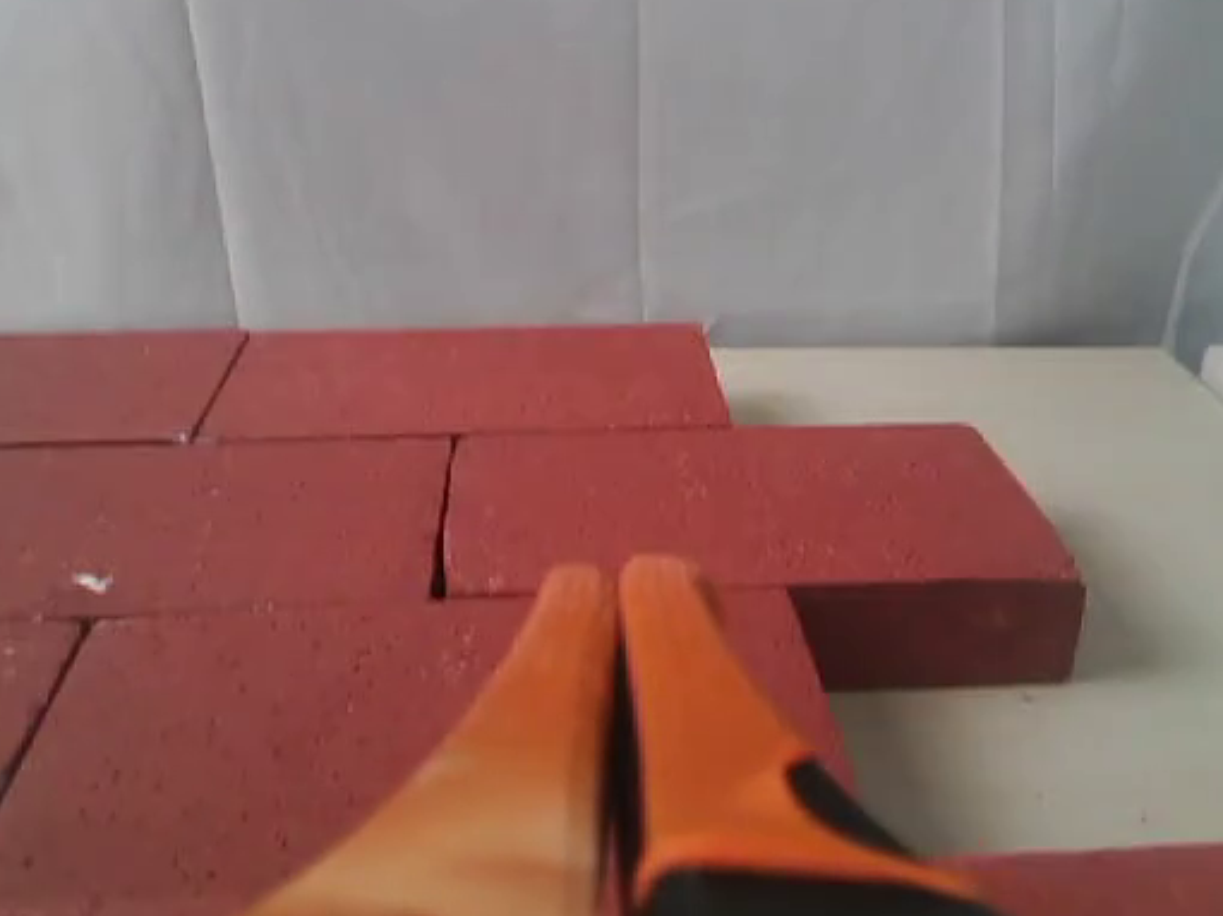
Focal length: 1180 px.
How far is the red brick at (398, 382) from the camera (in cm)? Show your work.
Real size: about 23.2 cm
Edges: (225, 386), (712, 375)
Size in pixels = sqrt((712 - 225)^2 + (386 - 375)^2) = 487 px
Depth = focal length * real size / size in pixels = 1180 * 23.2 / 487 = 56.2 cm
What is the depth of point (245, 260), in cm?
71.8
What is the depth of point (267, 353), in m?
0.592
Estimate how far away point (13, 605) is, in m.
0.409
